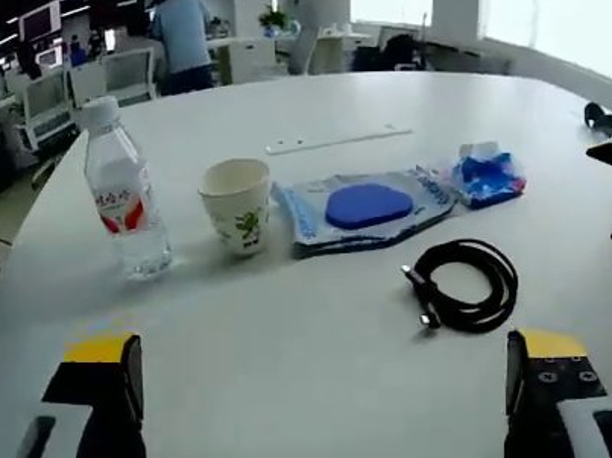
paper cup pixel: (236, 205)
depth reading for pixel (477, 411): 18.1 centimeters.
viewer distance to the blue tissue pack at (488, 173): 42.1 centimeters.
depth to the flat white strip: 55.5 centimeters.
